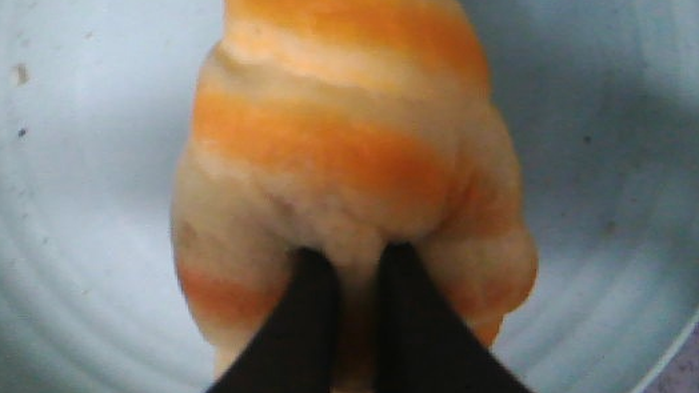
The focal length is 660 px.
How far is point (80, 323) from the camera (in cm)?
16.6
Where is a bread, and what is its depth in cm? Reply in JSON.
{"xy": [348, 136], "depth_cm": 11.9}
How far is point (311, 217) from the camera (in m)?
0.119
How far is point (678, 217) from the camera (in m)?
0.172
